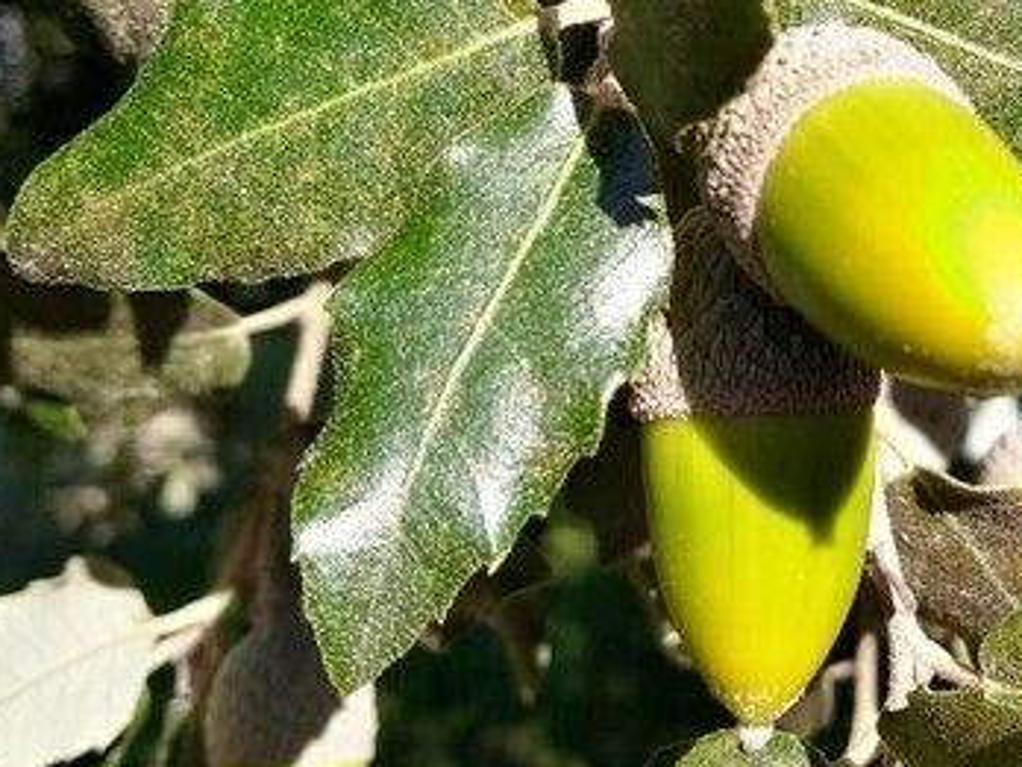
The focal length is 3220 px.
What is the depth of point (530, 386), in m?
0.194
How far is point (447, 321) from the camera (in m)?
0.195
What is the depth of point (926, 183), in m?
0.179
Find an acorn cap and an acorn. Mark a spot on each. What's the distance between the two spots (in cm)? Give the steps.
Acorn cap: pixel (785, 107), depth ≈ 18.9 cm
Acorn: pixel (750, 480), depth ≈ 20.2 cm
Offset across the image ≈ 2.3 cm
Depth offset = 20.2 - 18.9 = 1.3 cm
Straight-line distance = √(offset across the image² + depth offset²) = √(2.3² + 1.3²) = 2.6 cm
